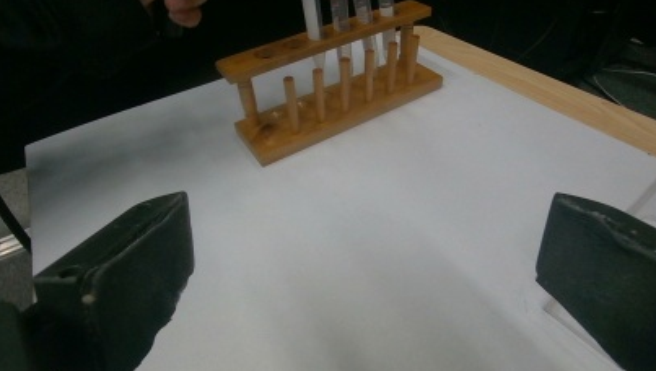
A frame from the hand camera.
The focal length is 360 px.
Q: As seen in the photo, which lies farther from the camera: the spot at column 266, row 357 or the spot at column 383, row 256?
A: The spot at column 383, row 256.
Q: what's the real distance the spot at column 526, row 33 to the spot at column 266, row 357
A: 149.8 centimeters.
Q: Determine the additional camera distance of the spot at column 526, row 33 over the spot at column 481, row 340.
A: 108.9 centimeters.
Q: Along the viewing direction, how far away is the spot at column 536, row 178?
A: 31.3 centimeters.
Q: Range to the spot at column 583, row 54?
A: 141.7 centimeters.
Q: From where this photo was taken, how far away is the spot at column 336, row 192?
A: 31.6 centimeters.
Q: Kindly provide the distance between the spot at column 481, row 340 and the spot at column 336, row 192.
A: 15.9 centimeters.
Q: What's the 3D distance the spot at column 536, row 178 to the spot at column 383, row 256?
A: 16.2 centimeters.
